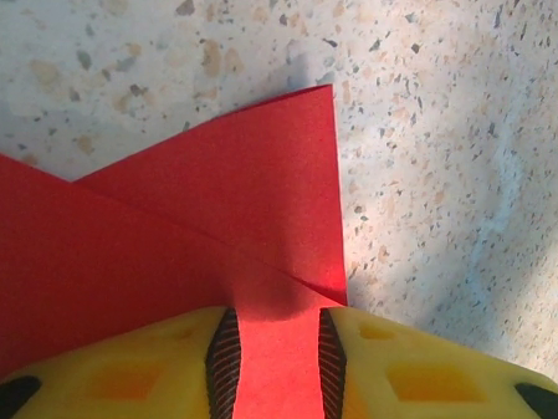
- Next target the paper at (8, 266): what gripper-frame move gets the fingertips there?
- 35 millimetres left / 31 millimetres up / 19 millimetres back.
